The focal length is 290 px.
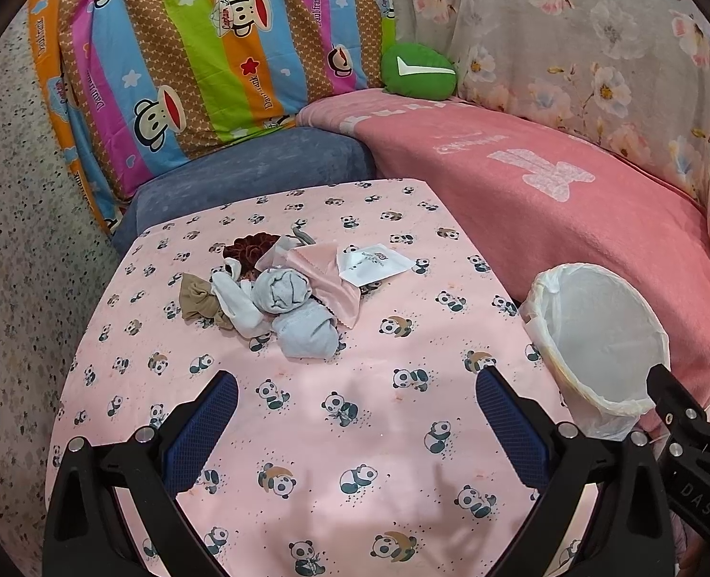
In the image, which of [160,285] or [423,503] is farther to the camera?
[160,285]

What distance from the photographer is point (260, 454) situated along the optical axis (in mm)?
227

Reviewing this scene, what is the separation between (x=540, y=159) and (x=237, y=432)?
79.5 centimetres

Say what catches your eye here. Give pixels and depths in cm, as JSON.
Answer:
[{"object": "crumpled grey sock", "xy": [304, 329], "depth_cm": 28.1}, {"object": "flat white paper packet", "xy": [373, 264], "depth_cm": 35.7}]

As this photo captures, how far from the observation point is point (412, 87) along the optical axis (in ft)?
3.440

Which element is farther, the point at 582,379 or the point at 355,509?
the point at 582,379

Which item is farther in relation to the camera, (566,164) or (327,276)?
(566,164)

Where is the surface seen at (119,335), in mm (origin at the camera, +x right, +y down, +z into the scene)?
(-360, 72, 335)

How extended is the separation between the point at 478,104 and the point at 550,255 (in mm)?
991

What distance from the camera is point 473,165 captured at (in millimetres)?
532

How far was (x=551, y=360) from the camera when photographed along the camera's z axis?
0.252 m

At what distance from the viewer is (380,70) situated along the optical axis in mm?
1066

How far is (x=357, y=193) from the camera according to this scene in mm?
544

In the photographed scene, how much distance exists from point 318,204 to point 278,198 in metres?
0.097

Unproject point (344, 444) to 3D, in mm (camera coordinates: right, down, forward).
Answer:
(-9, 137, 232)

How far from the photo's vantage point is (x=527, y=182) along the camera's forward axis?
0.465 meters

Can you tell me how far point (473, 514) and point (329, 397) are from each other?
0.173 metres

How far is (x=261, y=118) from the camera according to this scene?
0.919m
